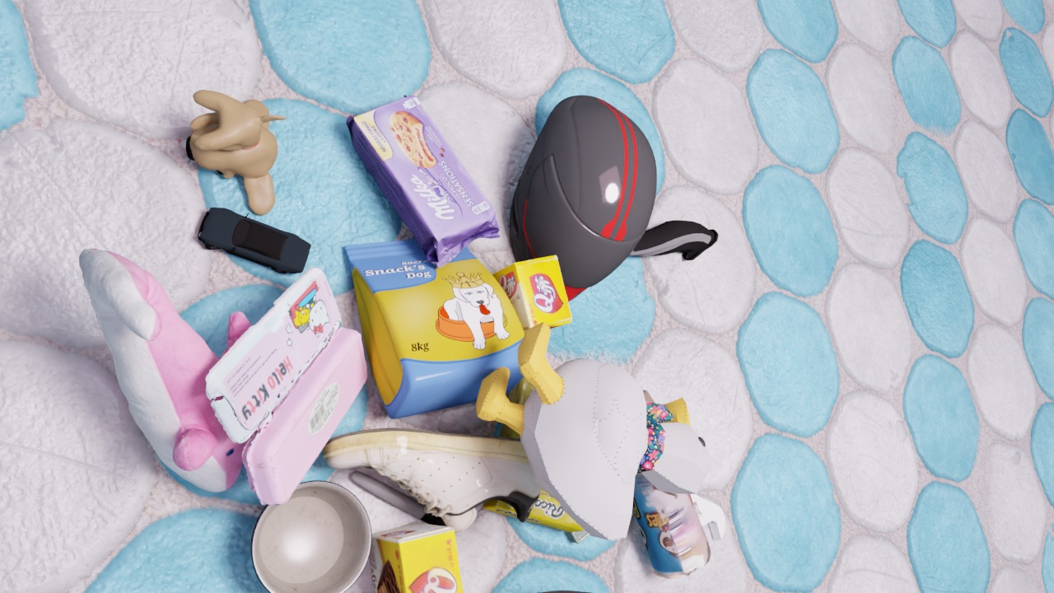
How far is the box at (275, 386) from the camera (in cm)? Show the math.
Edges: (318, 268), (262, 503)
True size ≈ 23.1 cm
Size in pixels = √((318 - 262)² + (503 - 268)²) = 242 px
Focal length ≈ 760 px
Depth = focal length · true size / size in pixels = 760 · 23.1 / 242 = 72.5 cm
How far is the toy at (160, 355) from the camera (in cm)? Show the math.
Edges: (128, 259), (208, 491)
True size ≈ 22.0 cm
Size in pixels = √((208 - 128)² + (491 - 259)²) = 245 px
Depth = focal length · true size / size in pixels = 760 · 22.0 / 245 = 68.2 cm
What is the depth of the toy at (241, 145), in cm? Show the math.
Edges: (265, 105), (251, 211)
True size ≈ 11.1 cm
Size in pixels = √((265 - 251)² + (211 - 105)²) = 107 px
Depth = focal length · true size / size in pixels = 760 · 11.1 / 107 = 78.8 cm
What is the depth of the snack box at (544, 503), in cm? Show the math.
Edges: (520, 380), (581, 540)
True size ≈ 20.8 cm
Size in pixels = √((581 - 520)² + (540 - 380)²) = 171 px
Depth = focal length · true size / size in pixels = 760 · 20.8 / 171 = 92.4 cm
